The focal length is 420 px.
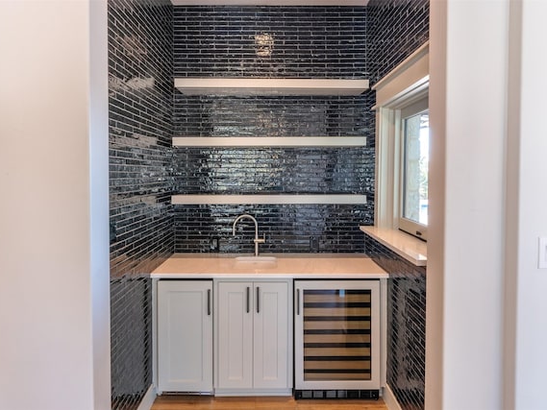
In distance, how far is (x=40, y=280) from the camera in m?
1.50

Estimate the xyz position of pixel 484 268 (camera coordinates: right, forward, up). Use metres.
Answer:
(0.77, 1.53, -0.23)

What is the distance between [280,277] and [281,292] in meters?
0.10

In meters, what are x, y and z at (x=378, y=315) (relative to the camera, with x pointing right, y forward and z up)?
(0.66, 2.67, -0.70)

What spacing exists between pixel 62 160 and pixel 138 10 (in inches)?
49.2

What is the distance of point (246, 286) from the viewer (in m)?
2.64

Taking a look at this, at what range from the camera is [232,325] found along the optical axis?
266 cm

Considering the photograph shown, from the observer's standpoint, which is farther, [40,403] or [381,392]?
[381,392]

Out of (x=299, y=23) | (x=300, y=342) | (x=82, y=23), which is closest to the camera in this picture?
(x=82, y=23)

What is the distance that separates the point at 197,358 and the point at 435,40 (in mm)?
2218

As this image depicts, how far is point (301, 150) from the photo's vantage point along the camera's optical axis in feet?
10.6

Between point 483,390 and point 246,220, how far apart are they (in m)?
2.05

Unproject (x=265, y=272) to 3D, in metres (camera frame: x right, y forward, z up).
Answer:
(-0.05, 2.68, -0.43)

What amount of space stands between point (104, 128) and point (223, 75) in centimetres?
173

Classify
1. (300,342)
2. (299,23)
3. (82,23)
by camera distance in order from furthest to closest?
(299,23) → (300,342) → (82,23)

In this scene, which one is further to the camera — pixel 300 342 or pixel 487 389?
pixel 300 342

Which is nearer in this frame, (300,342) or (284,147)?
(300,342)

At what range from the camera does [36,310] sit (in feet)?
4.94

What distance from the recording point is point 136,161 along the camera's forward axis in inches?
91.5

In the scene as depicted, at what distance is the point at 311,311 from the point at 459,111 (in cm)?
160

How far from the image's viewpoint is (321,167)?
3245 millimetres

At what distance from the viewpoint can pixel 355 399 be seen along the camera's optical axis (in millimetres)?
2731

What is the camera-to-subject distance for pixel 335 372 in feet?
8.81
